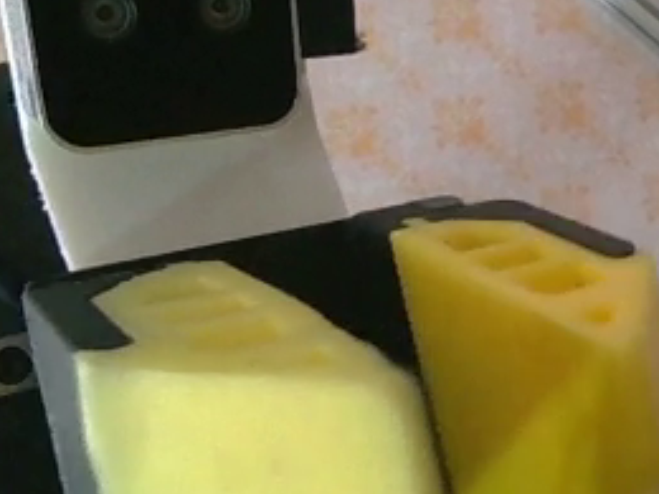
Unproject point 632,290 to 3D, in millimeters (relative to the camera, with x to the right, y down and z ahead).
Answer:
(38, 5, 120)

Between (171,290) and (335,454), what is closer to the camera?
(335,454)

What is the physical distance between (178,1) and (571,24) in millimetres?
753

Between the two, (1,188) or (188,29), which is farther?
(1,188)

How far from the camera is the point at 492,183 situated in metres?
0.835

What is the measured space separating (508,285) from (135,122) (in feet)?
0.246

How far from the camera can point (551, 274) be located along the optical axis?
0.130 m

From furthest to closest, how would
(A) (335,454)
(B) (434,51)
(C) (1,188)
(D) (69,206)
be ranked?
(B) (434,51) → (C) (1,188) → (D) (69,206) → (A) (335,454)

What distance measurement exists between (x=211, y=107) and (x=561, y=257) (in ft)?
0.228

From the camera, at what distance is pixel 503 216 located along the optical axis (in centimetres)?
16.3

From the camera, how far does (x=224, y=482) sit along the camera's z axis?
9.9cm

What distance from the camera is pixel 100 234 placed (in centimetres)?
17.1

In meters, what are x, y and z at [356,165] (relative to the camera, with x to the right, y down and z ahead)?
(0.024, -0.068, 0.835)

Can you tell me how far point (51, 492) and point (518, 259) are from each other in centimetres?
8.6

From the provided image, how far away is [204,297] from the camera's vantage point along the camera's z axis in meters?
0.131

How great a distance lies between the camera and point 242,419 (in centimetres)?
9.9

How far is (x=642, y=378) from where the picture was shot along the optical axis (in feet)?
0.330

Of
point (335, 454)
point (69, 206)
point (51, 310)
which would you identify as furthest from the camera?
point (69, 206)

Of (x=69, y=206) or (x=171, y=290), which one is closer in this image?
(x=171, y=290)

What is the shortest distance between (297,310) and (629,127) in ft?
2.567

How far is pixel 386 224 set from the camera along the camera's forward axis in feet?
0.552

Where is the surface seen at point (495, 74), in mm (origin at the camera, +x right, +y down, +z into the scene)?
(144, -151, 854)

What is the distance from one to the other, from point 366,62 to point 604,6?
0.222m
